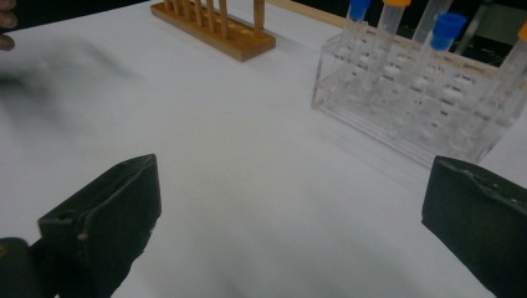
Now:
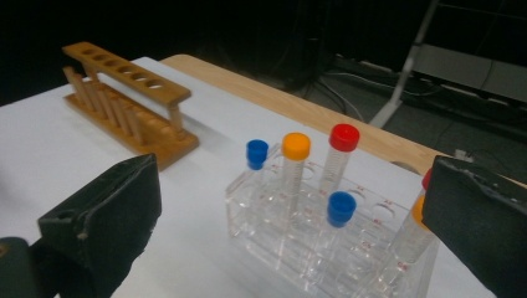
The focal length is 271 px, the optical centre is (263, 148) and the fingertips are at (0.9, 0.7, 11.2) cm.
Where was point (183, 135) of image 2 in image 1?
[262, 34]
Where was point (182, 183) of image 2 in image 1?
[262, 71]
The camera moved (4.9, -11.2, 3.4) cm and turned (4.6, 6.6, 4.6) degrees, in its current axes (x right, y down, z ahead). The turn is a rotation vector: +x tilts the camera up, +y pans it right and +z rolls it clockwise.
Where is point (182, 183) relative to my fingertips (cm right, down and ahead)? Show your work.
Same point in image 1: (262, 71)
Lens distortion: small
Without the rotation = (262, 71) rotated by (-4.6, -6.6, -4.6) degrees = (226, 95)
Disparity in y = 95 - 183 = -88 px
Pixels from centre = 95 - 148 = -53 px
Depth = (focal length × move down - pixels from centre × move ahead) / disparity = (271 × (-11.2) - (-53) × 3.4) / (-88) = (-3035.2 - (-180.2)) / (-88) = -2855 / (-88) = 32.4 cm
Right of the camera = (x - centre x) × depth / focal length = (182 - 263) × 32.4 / 271 = -9.7 cm
Down from the camera = (y - centre y) × depth / focal length = (183 - 148) × 32.4 / 271 = 4.2 cm
From the fingertips = (right, down, depth) - fingertips = (-9.7, 4.2, 32.4) - (0.9, 0.7, 11.2) = (-10.6, 3.5, 21.2) cm
Between the fingers? no
